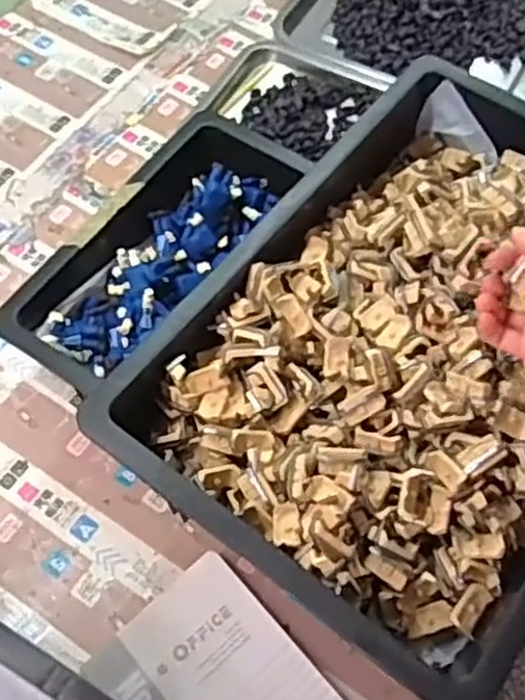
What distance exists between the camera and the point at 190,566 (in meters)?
0.658

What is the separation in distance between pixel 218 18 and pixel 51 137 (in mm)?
284

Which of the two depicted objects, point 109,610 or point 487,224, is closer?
point 487,224

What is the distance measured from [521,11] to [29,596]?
919 millimetres

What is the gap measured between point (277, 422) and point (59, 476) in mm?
248

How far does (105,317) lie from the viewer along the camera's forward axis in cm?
71.6

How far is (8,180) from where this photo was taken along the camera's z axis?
87.6 cm

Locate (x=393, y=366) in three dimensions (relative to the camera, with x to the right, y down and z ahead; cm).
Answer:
(9.2, 1.2, 53.8)

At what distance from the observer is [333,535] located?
0.482 m

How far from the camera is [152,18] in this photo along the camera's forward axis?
1005mm

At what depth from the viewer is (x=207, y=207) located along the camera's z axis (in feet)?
2.448

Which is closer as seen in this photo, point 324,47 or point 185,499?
point 185,499

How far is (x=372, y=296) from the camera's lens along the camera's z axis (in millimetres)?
584

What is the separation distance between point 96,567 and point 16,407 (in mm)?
179

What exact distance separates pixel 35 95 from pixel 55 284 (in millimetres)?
356

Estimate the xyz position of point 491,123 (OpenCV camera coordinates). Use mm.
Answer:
(202, -200, 675)

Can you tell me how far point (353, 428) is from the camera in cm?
52.8

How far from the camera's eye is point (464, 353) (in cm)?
53.6

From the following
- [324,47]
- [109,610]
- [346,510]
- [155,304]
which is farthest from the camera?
[324,47]

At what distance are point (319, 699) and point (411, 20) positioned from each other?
0.813m

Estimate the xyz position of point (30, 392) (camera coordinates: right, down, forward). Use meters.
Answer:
(-0.224, 0.042, 0.740)

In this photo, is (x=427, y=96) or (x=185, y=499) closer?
(x=185, y=499)

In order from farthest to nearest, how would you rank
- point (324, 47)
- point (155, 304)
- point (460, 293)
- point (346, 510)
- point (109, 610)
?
point (324, 47)
point (155, 304)
point (109, 610)
point (460, 293)
point (346, 510)
